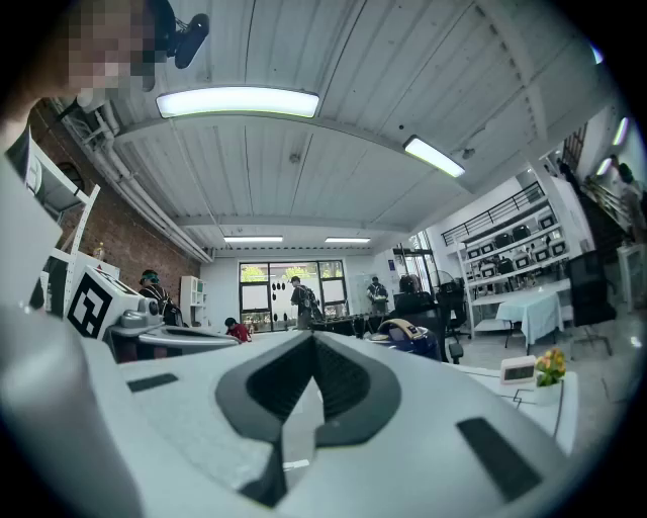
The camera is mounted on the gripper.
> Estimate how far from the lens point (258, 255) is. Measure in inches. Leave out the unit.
176.4
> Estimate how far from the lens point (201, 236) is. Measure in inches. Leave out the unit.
125.1
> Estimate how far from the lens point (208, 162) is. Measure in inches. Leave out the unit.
59.1
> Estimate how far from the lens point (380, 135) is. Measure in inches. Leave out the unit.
56.3
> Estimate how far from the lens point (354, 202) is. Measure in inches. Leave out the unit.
107.8
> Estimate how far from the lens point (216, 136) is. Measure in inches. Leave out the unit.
47.6
